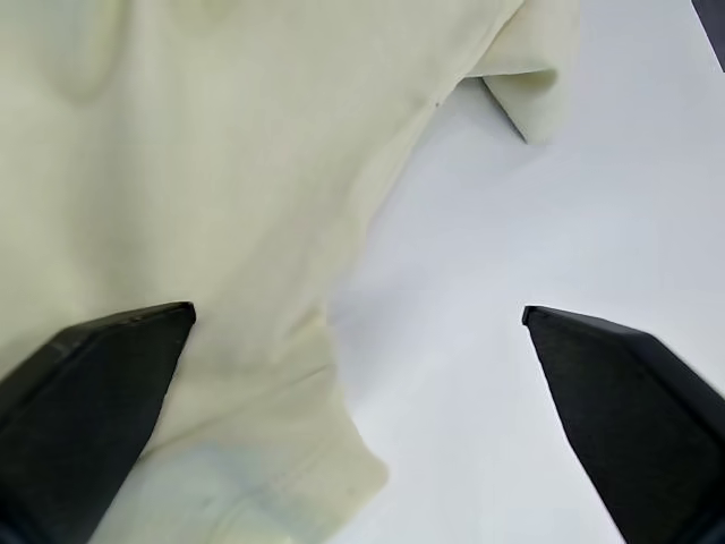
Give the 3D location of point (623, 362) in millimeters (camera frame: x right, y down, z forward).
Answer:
(48, 13, 63)

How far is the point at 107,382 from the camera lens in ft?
0.220

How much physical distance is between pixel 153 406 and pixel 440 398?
0.098 m

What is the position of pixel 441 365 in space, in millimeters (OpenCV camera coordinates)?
(32, 30, 139)

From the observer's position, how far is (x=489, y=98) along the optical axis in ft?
0.552

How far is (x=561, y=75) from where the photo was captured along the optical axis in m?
0.188

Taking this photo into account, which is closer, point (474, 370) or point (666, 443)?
point (666, 443)

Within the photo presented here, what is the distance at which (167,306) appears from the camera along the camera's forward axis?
0.087 metres

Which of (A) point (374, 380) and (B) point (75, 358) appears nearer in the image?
(B) point (75, 358)

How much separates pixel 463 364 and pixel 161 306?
0.112m

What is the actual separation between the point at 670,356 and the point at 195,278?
108 mm

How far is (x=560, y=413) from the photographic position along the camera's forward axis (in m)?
0.084

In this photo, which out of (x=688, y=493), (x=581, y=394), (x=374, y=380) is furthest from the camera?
(x=374, y=380)

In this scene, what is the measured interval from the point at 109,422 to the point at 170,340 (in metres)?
0.023

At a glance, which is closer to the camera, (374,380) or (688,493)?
(688,493)

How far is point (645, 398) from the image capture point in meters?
0.059

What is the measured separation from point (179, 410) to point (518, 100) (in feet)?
0.652

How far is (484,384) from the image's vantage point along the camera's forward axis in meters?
0.145

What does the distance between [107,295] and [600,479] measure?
120mm

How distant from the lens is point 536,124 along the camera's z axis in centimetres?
17.9

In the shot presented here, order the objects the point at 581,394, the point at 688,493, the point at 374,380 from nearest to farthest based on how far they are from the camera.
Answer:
the point at 688,493 < the point at 581,394 < the point at 374,380

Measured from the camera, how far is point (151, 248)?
0.094 m

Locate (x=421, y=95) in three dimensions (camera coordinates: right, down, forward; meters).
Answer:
(0.025, -0.081, 0.144)
